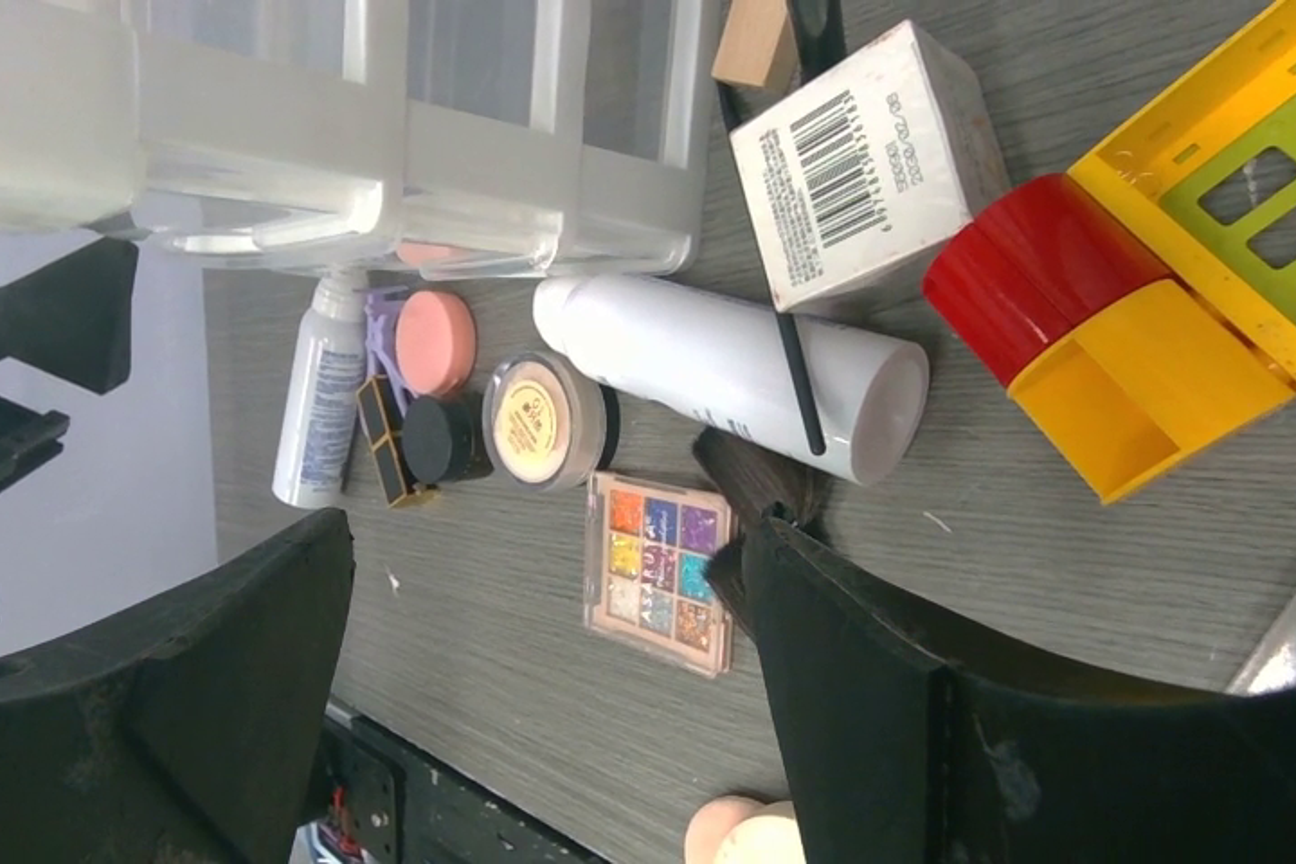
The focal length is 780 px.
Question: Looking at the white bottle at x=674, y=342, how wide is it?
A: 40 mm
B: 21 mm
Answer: A: 40 mm

